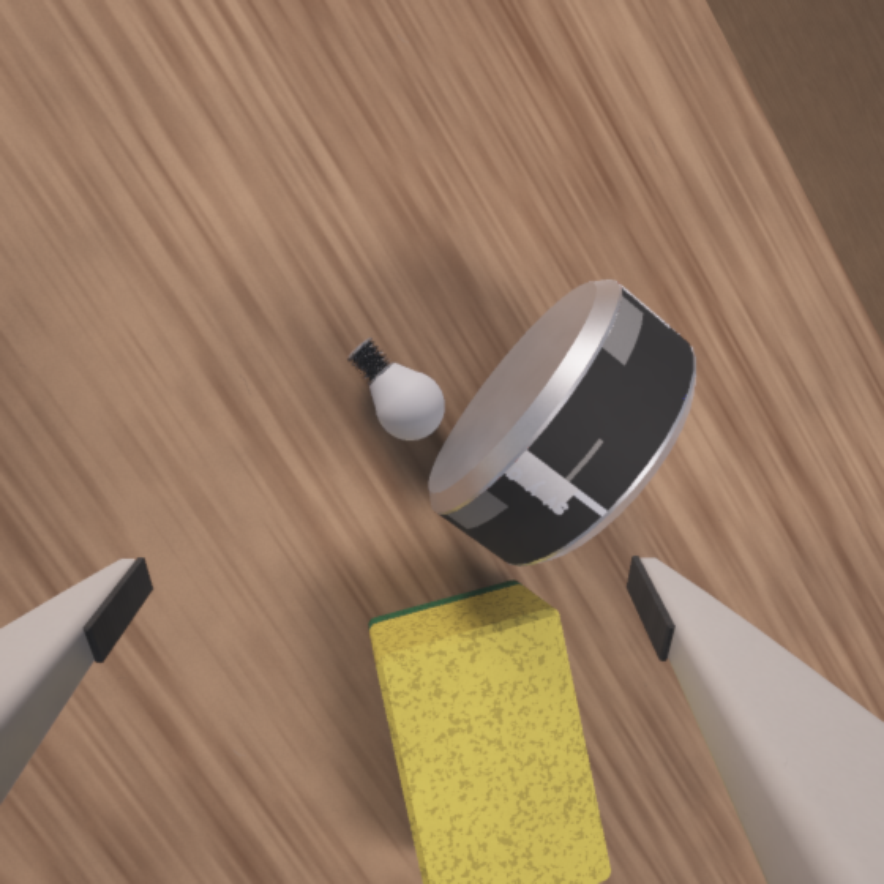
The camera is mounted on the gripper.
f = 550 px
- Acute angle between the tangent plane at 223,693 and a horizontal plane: 0°
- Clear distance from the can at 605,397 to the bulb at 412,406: 6 mm
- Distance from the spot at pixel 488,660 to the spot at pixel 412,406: 82 mm
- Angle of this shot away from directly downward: 11°
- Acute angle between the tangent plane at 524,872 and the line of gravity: 90°
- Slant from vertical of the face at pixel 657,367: 67°
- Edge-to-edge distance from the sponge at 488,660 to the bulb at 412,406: 60 mm
